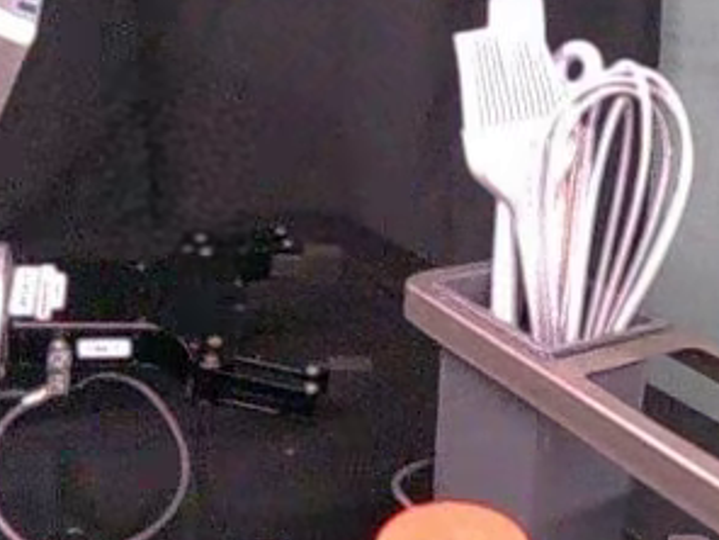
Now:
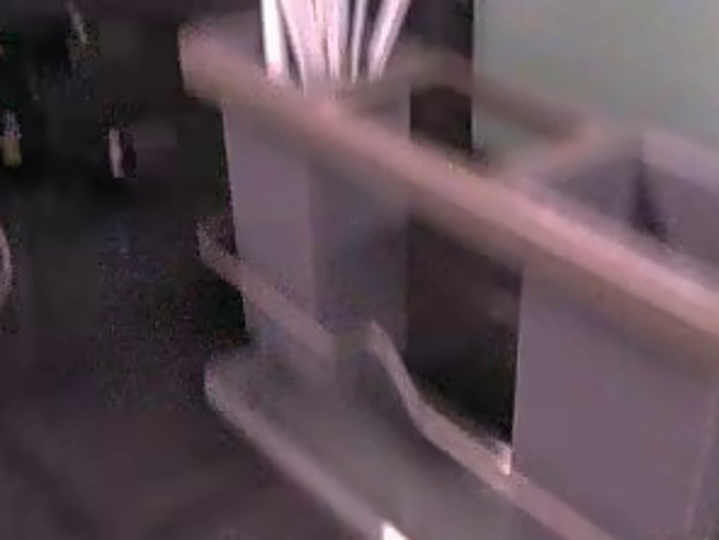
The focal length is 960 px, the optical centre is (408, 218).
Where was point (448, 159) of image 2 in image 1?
[716, 454]
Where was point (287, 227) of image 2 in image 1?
[500, 487]
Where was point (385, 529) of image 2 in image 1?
out of view
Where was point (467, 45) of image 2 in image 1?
hidden
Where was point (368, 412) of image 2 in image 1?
out of view
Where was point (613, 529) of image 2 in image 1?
out of view
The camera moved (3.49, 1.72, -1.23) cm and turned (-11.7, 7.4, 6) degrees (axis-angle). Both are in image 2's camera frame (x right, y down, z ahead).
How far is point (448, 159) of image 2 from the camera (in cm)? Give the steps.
Same point in image 1: (716, 454)
Lens distortion: small
Corrected for the turn = (716, 454) rotated by (11.7, -7.4, -6) degrees = (589, 224)
Disparity in x = 589 − 448 = 141 px
Pixels from centre = 589 − 408 = 181 px
Depth = (focal length × move right − pixels from centre × move ahead) / disparity = (960 × 3.49 − 181 × (-1.23)) / 141 = (3350.4 − (-222.63)) / 141 = 3573.03 / 141 = 25.3 cm
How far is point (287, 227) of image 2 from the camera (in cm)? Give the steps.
Same point in image 1: (500, 487)
Lens distortion: small
Corrected for the turn = (500, 487) rotated by (11.7, -7.4, -6) degrees = (391, 279)
Disparity in x = 391 − 287 = 104 px
Pixels from centre = 391 − 408 = -17 px
Depth = (focal length × move right − pixels from centre × move ahead) / disparity = (960 × 3.49 − (-17) × (-1.23)) / 104 = (3350.4 − 20.91) / 104 = 3329.49 / 104 = 32.0 cm
